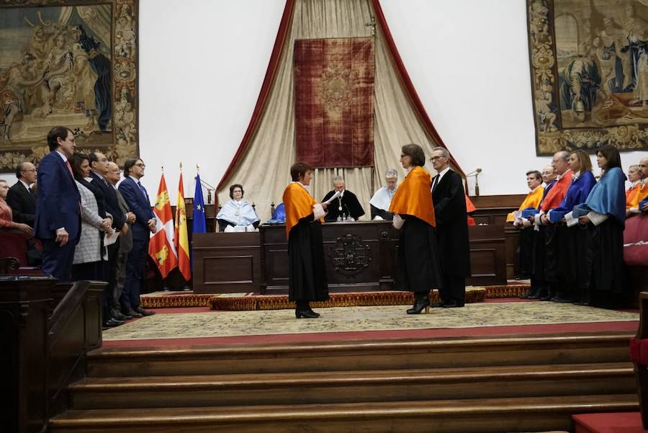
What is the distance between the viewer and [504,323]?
16.5ft

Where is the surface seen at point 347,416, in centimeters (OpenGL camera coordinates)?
(14, -116, -360)

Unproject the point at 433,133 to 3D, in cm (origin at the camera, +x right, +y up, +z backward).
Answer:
(194, 146, -1091)

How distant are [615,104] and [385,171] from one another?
4.16m

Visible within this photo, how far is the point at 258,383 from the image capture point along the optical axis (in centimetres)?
386

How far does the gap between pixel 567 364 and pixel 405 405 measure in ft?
3.82

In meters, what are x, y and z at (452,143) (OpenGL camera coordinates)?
(2.31, 1.32, -11.08)

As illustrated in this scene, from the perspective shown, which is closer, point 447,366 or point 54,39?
point 447,366

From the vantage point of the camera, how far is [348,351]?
160 inches

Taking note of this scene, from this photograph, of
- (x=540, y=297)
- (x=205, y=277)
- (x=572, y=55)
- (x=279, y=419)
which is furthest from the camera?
(x=572, y=55)

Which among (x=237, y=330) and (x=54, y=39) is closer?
(x=237, y=330)

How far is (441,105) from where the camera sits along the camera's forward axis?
11188mm

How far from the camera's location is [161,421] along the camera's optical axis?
3648 mm

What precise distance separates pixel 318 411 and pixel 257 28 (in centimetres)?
911

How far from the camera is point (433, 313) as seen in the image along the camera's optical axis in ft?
19.8

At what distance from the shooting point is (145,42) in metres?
11.4

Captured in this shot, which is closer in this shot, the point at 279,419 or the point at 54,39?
the point at 279,419

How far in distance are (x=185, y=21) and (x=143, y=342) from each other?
830 cm

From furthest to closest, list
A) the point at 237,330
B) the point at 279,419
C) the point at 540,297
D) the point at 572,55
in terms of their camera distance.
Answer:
the point at 572,55, the point at 540,297, the point at 237,330, the point at 279,419

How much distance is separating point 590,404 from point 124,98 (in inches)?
385

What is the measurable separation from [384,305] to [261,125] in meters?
5.07

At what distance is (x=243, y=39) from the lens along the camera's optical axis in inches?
449

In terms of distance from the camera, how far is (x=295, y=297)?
603 cm
